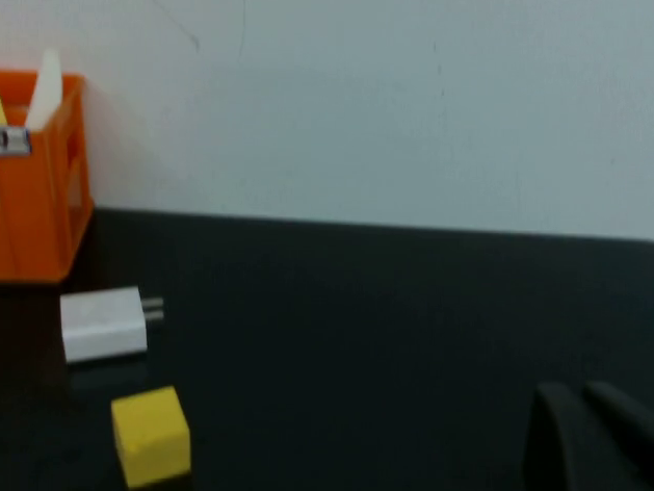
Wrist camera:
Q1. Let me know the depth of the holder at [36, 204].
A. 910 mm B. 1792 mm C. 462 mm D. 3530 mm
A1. C.

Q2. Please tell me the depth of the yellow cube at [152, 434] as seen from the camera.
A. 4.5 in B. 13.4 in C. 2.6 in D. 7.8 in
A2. B.

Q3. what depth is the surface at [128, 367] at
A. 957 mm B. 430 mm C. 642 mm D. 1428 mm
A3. B.

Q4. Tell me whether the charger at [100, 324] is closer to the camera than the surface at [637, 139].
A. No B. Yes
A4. B.

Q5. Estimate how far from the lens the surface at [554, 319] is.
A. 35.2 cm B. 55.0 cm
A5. B.

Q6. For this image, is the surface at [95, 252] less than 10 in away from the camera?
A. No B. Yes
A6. A.

